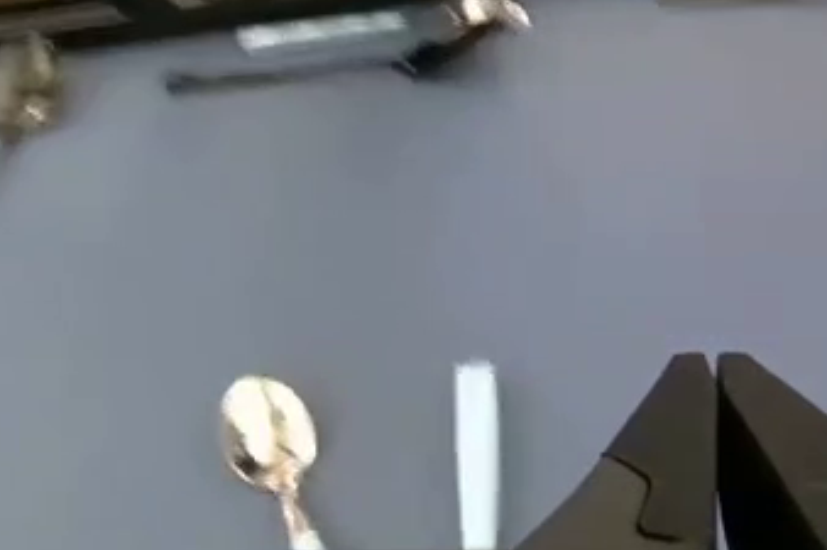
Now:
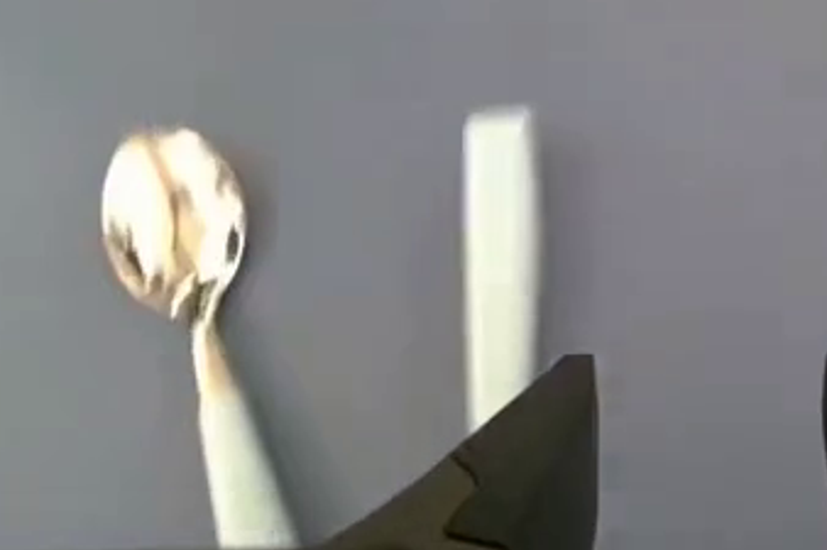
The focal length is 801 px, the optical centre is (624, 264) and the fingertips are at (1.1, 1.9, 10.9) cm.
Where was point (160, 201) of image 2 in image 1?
[266, 416]
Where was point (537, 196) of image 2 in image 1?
[498, 406]
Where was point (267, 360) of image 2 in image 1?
[331, 513]
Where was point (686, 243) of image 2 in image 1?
[583, 436]
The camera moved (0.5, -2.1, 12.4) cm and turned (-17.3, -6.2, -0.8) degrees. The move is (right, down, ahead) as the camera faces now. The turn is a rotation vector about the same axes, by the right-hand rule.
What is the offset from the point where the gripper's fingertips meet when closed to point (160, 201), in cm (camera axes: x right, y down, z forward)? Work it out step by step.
Match in image 1: (266, 416)
Lens distortion: small
With the camera's turn undone = (266, 416) rotated by (17.3, 6.2, 0.8) degrees = (369, 166)
Disparity in x = 369 - 160 = 209 px
Pixels from centre = 369 - 624 = -255 px
Depth = (focal length · move right - pixels from centre · move ahead) / disparity = (801 · 0.5 - (-255) · 12.4) / 209 = (400.5 - (-3162)) / 209 = 3562.5 / 209 = 17.0 cm
Right of the camera = (x - centre x) · depth / focal length = (160 - 624) · 17.0 / 801 = -9.8 cm
Down from the camera = (y - centre y) · depth / focal length = (201 - 264) · 17.0 / 801 = -1.3 cm
From the fingertips = (right, down, depth) - fingertips = (-9.8, -1.3, 17.0) - (1.1, 1.9, 10.9) = (-10.9, -3.2, 6.1) cm
Between the fingers? no
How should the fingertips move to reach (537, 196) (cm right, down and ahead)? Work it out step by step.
Match in image 1: (498, 406)
Lens distortion: small
With the camera's turn undone = (498, 406) rotated by (17.3, 6.2, 0.8) degrees = (587, 161)
Disparity in x = 587 - 537 = 50 px
Pixels from centre = 587 - 624 = -37 px
Depth = (focal length · move right - pixels from centre · move ahead) / disparity = (801 · 0.5 - (-37) · 12.4) / 50 = (400.5 - (-458.8)) / 50 = 859.3 / 50 = 17.2 cm
Right of the camera = (x - centre x) · depth / focal length = (537 - 624) · 17.2 / 801 = -1.9 cm
Down from the camera = (y - centre y) · depth / focal length = (196 - 264) · 17.2 / 801 = -1.5 cm
From the fingertips = (right, down, depth) - fingertips = (-1.9, -1.5, 17.2) - (1.1, 1.9, 10.9) = (-3.0, -3.4, 6.3) cm
Between the fingers? no
